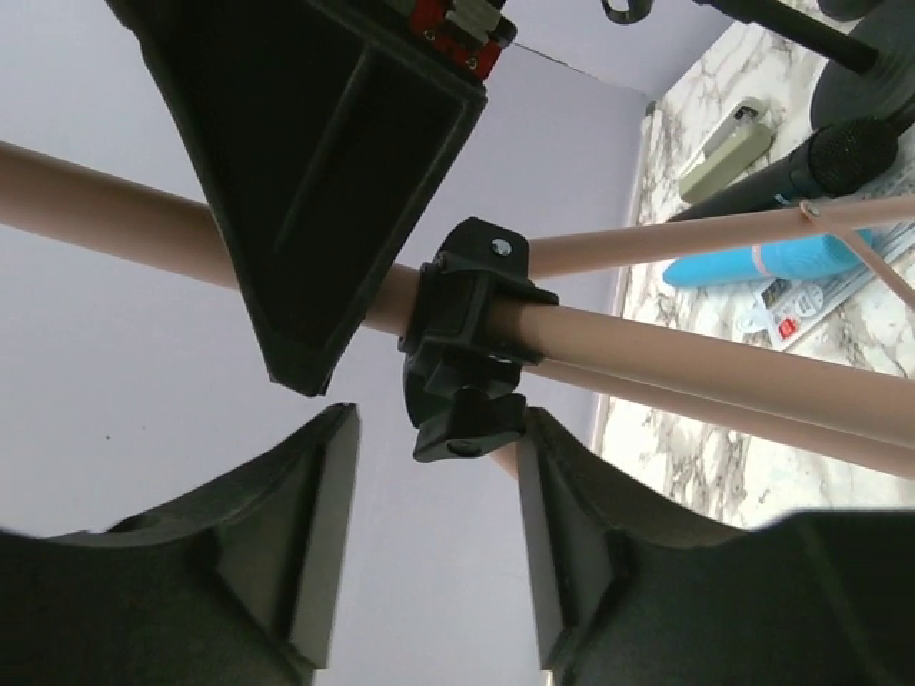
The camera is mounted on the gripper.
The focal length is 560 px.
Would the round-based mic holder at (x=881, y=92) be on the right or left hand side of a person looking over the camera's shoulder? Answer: right
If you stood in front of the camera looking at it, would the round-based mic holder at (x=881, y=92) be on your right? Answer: no
